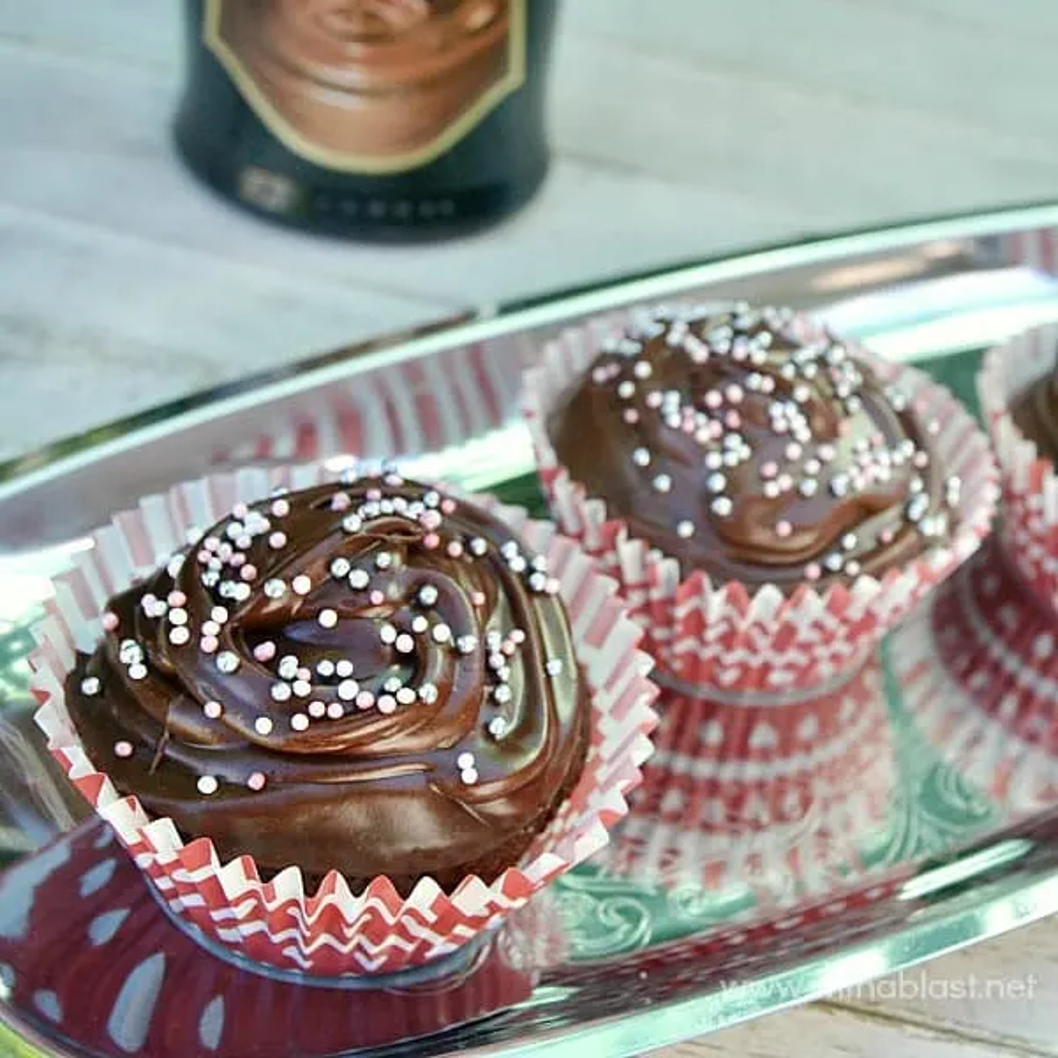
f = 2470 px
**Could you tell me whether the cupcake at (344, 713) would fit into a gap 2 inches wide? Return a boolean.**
false

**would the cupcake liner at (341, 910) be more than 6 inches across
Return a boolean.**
false

